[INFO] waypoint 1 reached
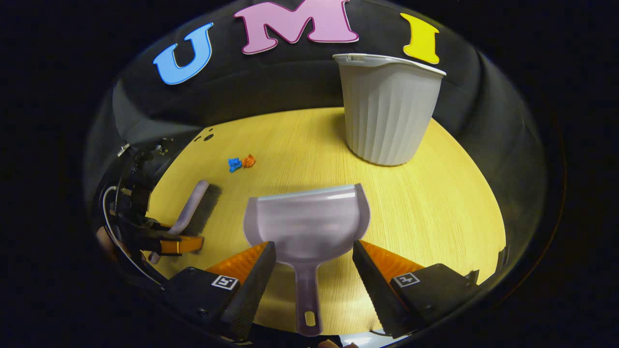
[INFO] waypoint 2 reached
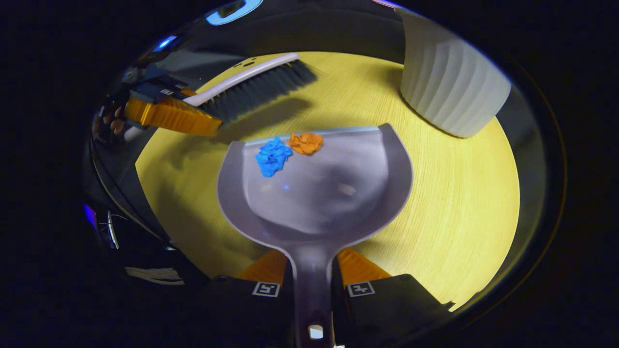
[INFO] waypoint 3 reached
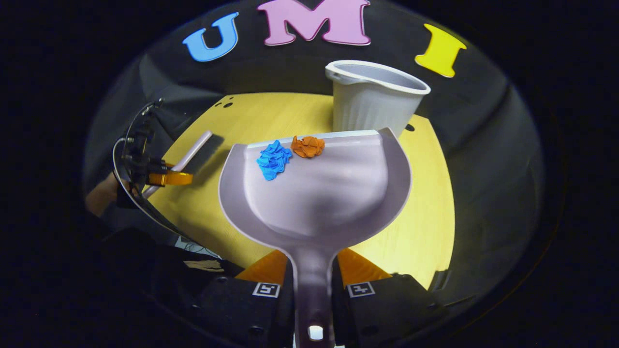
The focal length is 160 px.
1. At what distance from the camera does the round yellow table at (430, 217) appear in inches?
9.5 inches
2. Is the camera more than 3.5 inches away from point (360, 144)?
yes
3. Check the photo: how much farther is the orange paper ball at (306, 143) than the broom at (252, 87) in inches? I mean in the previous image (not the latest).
1.8 inches
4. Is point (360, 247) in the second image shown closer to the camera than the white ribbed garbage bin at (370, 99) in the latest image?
yes
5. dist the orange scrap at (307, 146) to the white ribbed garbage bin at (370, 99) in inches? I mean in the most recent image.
5.6 inches
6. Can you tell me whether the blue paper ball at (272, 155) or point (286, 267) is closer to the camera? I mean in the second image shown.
point (286, 267)
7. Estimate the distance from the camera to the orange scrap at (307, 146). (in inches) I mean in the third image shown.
6.8 inches
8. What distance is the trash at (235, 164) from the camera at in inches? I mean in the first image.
14.2 inches
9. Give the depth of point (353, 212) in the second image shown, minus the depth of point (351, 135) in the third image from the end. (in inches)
-6.6 inches
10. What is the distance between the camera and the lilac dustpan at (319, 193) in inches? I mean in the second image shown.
6.1 inches
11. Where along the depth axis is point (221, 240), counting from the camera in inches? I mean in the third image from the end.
9.3 inches
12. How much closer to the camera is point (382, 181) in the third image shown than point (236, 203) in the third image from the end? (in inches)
5.7 inches
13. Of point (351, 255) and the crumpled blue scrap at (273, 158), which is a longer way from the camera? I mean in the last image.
the crumpled blue scrap at (273, 158)
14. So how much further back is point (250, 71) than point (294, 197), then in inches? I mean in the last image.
12.1 inches
